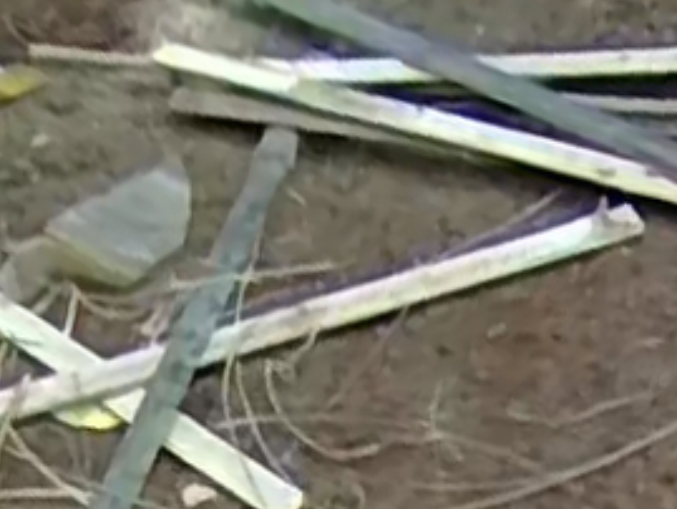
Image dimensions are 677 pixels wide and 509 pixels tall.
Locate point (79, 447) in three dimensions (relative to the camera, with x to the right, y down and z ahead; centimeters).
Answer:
(-16.0, 12.2, 100.5)

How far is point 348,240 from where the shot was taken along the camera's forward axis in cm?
111.6

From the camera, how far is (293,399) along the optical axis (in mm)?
995

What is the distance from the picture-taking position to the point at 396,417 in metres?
0.972

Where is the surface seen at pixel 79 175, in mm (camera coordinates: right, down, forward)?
(-192, -58, 1227)

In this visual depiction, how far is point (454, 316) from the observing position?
102.1 centimetres

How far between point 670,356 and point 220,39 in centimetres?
56.1

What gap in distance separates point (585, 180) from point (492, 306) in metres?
0.126

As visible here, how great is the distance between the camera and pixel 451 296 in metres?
1.030

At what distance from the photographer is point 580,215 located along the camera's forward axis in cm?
105.6

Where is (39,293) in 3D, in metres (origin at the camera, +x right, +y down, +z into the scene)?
(-0.205, 0.029, 1.129)

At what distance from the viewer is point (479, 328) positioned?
3.329ft

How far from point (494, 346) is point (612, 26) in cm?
40.7

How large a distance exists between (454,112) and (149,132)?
0.789ft

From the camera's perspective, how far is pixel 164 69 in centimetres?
129.9

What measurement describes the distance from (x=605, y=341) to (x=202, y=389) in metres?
0.261

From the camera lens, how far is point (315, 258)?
109.8 cm

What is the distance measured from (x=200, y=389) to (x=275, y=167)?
0.224 metres
